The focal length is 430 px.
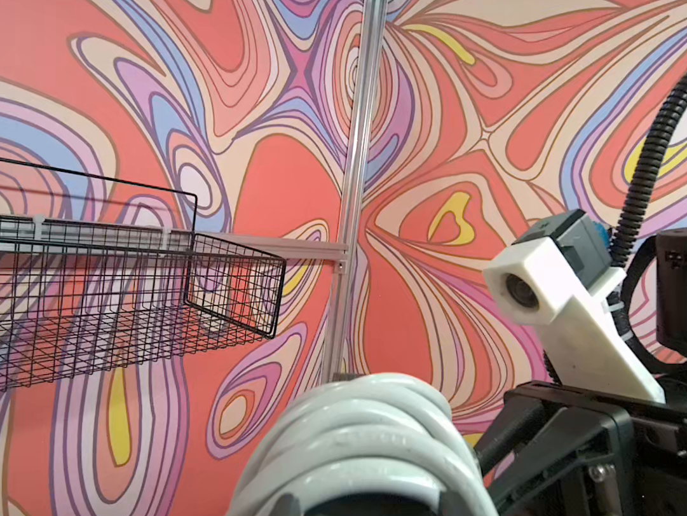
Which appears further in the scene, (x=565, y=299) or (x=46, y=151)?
(x=46, y=151)

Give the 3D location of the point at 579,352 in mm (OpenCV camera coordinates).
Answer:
(118, 44, 204)

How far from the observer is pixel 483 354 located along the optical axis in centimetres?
77.0

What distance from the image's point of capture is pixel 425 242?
0.83 metres

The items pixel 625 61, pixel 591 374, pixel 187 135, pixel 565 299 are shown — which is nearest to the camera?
pixel 565 299

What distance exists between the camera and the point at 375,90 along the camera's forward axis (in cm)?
90.0

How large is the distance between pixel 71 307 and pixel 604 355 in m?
0.51

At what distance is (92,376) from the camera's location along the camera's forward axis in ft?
1.67

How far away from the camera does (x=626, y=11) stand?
0.66 meters

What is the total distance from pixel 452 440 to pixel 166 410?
58.5 centimetres

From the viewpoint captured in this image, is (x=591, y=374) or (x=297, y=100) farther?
(x=297, y=100)

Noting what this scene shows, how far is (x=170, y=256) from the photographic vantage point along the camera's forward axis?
55.3 cm

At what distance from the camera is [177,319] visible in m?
0.59

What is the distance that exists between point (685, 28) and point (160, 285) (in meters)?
0.83

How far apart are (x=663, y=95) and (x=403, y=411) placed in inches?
29.83

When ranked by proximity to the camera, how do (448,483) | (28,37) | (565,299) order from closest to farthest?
(448,483), (565,299), (28,37)

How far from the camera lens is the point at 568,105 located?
70.4cm

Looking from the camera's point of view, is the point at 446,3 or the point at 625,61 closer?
the point at 625,61

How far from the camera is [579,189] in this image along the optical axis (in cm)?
69.4

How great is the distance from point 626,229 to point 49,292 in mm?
519

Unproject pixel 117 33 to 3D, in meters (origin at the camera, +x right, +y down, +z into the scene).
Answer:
(-0.250, -0.232, 0.499)

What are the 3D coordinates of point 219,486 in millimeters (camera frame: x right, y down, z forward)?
(-202, 353, 695)

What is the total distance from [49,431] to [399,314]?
59.0cm
